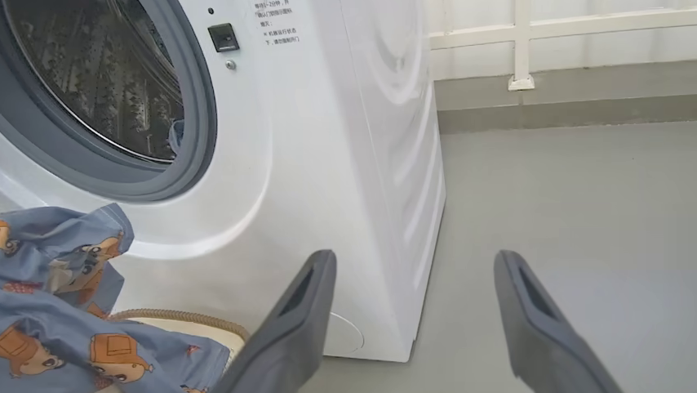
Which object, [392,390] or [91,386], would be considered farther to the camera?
[392,390]

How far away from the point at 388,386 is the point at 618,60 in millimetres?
1010

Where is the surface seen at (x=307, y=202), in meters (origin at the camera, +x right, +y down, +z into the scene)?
(-0.039, 0.006, 0.394)

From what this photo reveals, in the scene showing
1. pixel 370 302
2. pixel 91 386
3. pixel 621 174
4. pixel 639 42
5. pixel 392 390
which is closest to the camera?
pixel 91 386

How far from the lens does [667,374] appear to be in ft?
1.388

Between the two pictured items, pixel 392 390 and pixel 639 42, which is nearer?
pixel 392 390

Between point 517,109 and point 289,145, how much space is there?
76.8cm

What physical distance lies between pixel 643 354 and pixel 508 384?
0.571ft

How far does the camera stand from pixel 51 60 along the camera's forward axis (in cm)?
56.4

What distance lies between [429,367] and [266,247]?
10.67 inches

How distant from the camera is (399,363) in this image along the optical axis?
54.1 centimetres

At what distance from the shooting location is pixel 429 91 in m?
0.647

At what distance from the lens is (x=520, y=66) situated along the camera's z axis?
0.970m

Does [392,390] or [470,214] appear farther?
[470,214]

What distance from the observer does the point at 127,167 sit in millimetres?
532

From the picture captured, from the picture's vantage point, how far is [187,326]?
55.0cm

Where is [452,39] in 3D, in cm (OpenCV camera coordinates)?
(25.9, -39.2, 97.3)

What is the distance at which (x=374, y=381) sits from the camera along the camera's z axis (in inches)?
20.97

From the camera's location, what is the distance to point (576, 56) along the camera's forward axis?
999mm

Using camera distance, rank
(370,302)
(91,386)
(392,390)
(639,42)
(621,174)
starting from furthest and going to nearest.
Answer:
(639,42) > (621,174) > (392,390) > (370,302) > (91,386)

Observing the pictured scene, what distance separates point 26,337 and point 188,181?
20.1 centimetres

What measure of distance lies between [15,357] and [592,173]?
872 mm

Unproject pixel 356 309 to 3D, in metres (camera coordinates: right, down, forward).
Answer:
(0.010, 0.133, 0.476)
